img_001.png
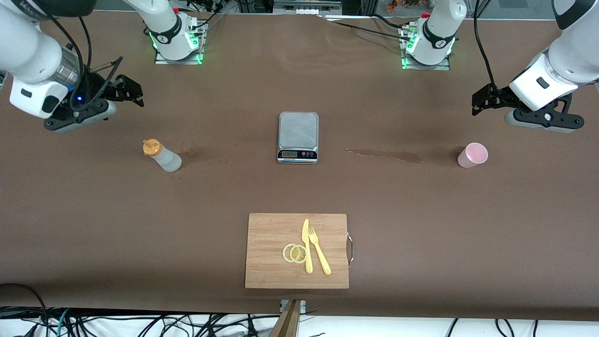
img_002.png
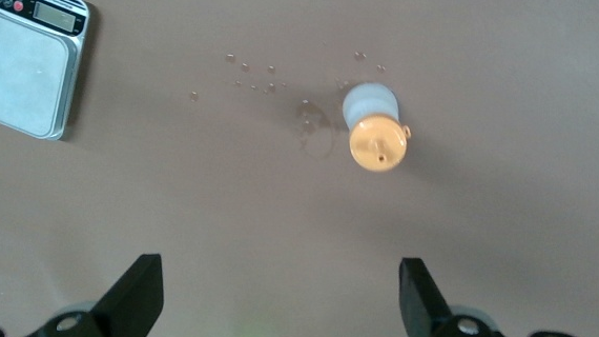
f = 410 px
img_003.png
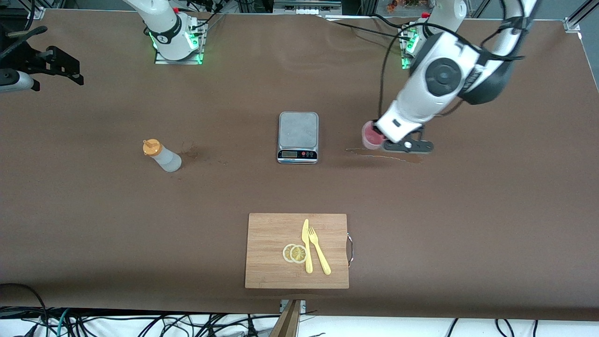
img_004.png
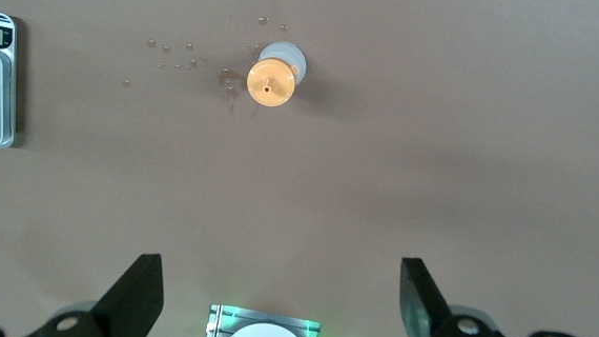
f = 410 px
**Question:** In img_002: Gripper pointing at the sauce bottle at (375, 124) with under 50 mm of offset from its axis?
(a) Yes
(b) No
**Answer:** b

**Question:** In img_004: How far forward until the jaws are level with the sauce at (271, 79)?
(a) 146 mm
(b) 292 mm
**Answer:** b

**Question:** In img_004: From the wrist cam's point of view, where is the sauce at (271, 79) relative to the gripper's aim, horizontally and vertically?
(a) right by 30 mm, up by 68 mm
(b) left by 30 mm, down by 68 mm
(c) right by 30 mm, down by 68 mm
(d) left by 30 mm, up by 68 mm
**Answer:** d

